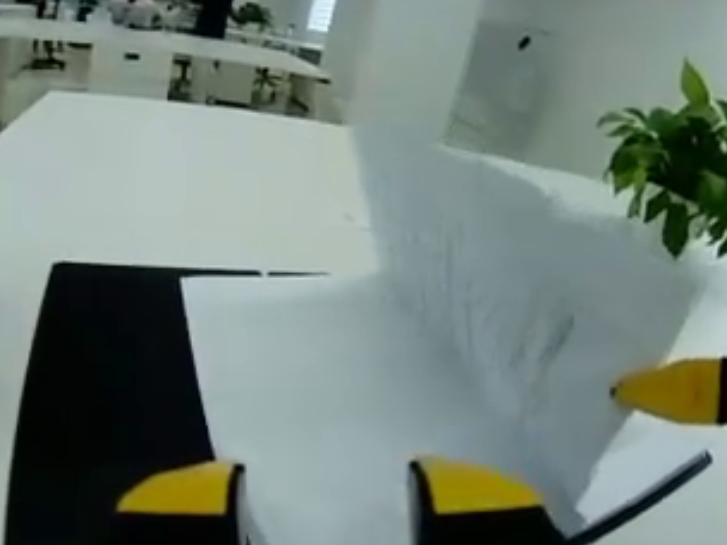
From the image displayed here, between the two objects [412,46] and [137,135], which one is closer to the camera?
[137,135]

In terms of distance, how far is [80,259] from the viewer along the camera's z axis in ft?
1.234

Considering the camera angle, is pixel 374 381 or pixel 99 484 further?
pixel 374 381

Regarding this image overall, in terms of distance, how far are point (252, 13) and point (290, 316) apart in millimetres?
5685

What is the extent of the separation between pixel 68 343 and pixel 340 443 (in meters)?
0.187

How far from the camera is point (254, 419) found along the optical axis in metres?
0.282

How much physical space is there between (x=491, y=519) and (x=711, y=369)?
13.2cm

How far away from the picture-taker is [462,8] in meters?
2.777

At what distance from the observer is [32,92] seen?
325.3 cm

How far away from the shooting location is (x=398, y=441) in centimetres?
29.2

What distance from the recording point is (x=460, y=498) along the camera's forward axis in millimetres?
89

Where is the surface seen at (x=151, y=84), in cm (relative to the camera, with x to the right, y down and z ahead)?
(-96.7, -85.5, 204.8)

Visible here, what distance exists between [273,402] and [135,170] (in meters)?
0.422

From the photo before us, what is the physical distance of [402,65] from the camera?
283.5 cm

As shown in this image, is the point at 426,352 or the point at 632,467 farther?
the point at 426,352

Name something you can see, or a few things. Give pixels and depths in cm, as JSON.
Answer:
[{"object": "potted plant", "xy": [687, 163], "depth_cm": 79.3}, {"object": "blank sheet", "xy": [324, 405], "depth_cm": 30.8}]

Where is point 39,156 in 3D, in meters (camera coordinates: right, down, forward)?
(-0.420, -0.145, 0.543)

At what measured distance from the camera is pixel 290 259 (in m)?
0.479
